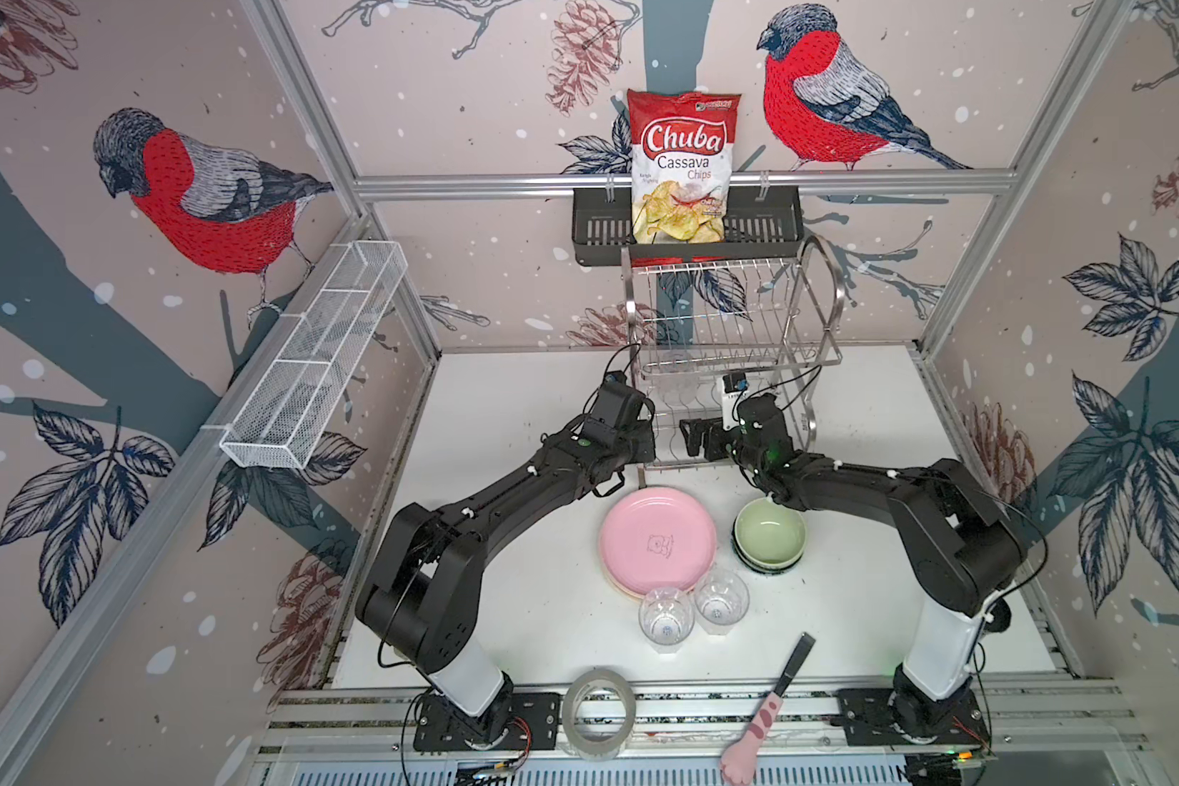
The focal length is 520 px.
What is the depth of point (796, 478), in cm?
68.3
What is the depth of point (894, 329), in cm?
124.6
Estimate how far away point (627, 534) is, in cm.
92.0
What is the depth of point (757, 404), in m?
0.77
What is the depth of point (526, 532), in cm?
56.5
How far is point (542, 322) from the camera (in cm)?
122.8
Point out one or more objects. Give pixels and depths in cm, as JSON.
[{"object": "pink plate", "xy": [654, 537], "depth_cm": 90.8}]
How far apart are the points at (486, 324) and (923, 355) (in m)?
1.06
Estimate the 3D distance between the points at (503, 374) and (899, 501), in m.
0.91
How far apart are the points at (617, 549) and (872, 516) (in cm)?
44.9
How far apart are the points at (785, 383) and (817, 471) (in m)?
0.17
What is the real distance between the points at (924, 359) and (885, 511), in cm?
88.1
